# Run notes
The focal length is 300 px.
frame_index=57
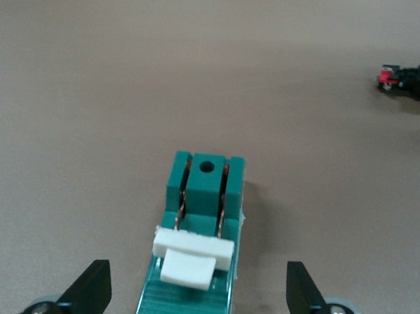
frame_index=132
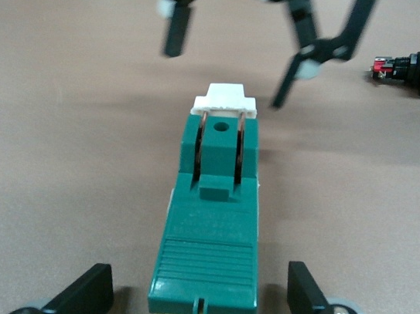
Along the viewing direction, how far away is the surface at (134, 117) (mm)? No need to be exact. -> 256 millimetres
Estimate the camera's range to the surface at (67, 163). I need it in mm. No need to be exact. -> 212 millimetres
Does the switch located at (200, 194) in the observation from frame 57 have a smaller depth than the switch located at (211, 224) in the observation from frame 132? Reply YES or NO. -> NO
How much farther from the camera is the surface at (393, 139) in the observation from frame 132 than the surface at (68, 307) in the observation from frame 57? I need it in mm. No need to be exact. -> 121 millimetres
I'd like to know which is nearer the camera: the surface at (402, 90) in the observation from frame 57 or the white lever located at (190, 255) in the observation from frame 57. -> The white lever located at (190, 255) in the observation from frame 57
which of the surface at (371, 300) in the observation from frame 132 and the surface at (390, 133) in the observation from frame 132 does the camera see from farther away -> The surface at (390, 133) in the observation from frame 132
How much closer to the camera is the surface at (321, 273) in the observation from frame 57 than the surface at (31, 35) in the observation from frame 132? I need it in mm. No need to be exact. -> 216 millimetres
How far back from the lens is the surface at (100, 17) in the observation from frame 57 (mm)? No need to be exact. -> 417 millimetres
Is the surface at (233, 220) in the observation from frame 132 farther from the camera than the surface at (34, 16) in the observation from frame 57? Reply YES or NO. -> NO
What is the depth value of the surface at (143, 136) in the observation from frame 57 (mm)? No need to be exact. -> 257 millimetres
